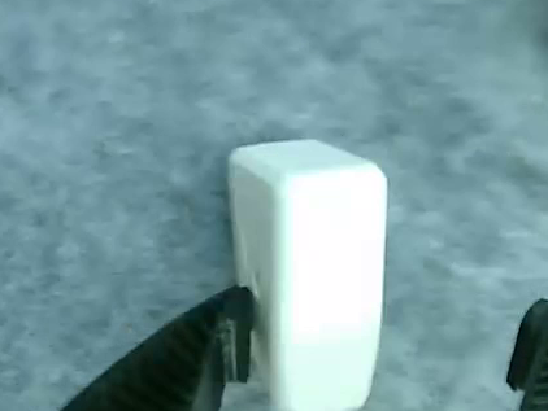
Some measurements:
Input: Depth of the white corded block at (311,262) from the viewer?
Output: 10.3 cm.
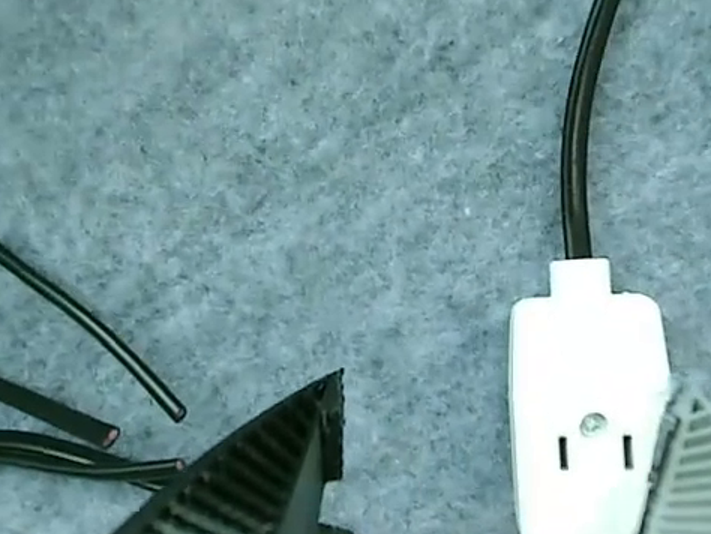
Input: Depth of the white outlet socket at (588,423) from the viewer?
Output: 12.5 cm.
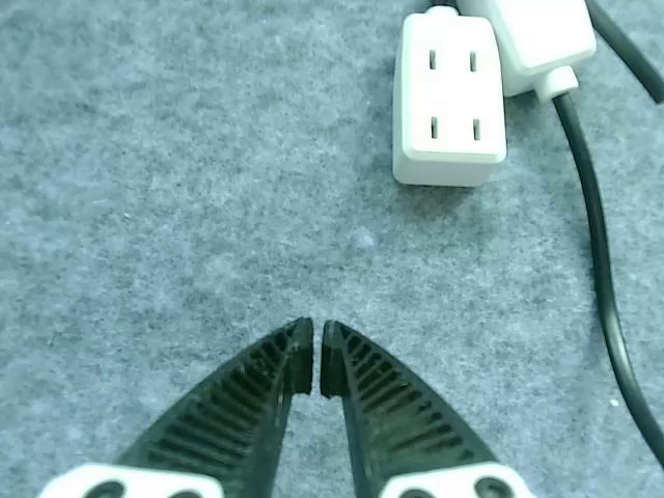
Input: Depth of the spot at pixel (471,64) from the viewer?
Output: 16.0 cm.
